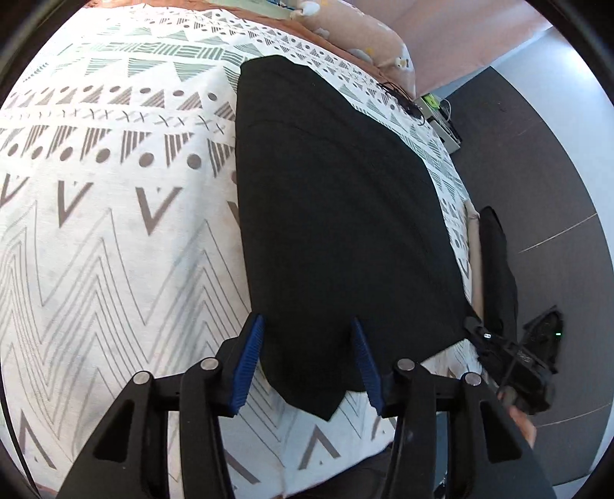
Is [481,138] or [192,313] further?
[481,138]

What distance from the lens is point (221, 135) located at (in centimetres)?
21.3

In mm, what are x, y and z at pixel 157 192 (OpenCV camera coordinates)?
(-119, -54, 157)

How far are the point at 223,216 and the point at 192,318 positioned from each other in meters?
0.086

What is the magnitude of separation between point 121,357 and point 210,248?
10.4cm

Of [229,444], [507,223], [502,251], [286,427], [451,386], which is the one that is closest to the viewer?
[451,386]

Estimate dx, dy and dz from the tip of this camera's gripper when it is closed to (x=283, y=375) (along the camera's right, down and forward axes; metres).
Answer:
(-0.013, 0.037, 0.003)

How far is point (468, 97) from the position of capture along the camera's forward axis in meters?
1.290

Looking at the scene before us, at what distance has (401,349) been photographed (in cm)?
15.5

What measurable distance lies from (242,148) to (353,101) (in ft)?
1.347

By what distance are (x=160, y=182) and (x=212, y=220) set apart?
0.188ft

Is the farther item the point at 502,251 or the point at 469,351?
the point at 502,251

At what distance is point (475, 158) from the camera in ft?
4.328

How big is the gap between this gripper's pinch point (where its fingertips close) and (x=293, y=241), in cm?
5.2

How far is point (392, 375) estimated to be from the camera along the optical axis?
7.1 centimetres

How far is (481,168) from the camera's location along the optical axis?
1286 millimetres

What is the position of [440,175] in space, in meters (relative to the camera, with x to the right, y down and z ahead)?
(0.379, -0.238, 0.556)

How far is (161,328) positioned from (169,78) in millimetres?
313

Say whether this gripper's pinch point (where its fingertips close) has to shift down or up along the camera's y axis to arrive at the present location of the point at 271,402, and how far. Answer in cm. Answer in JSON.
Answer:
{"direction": "down", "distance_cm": 6.9}

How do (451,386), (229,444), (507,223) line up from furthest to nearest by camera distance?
1. (507,223)
2. (229,444)
3. (451,386)

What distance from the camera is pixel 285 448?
0.455 feet

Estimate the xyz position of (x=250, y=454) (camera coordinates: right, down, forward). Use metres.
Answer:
(-0.039, 0.140, 0.124)

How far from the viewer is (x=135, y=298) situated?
12.6 centimetres

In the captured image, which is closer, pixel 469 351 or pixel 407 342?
pixel 407 342

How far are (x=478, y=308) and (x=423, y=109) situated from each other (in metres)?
1.474

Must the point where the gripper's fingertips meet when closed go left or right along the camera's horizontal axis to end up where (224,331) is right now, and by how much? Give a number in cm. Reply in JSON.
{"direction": "left", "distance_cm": 5.7}

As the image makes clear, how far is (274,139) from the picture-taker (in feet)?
0.604
